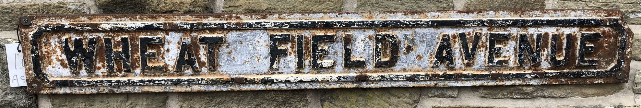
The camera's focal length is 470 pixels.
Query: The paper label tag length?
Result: 10.6 centimetres.
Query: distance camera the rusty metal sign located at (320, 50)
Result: 112.7 centimetres.
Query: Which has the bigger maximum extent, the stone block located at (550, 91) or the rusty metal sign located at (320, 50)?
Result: The rusty metal sign.
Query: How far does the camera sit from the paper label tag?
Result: 115.0 centimetres.
